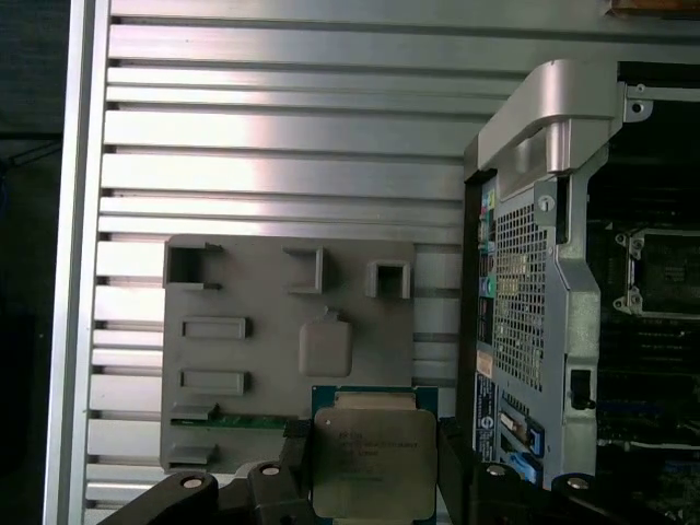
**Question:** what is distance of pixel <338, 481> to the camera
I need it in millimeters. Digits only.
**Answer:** 149

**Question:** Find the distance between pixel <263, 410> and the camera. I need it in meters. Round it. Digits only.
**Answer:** 0.38

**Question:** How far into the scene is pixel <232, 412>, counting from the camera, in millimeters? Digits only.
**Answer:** 378

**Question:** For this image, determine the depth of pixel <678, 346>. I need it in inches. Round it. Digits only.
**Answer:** 14

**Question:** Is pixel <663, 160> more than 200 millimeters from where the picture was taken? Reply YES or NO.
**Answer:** YES

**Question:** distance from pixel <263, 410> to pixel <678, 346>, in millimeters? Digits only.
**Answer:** 359

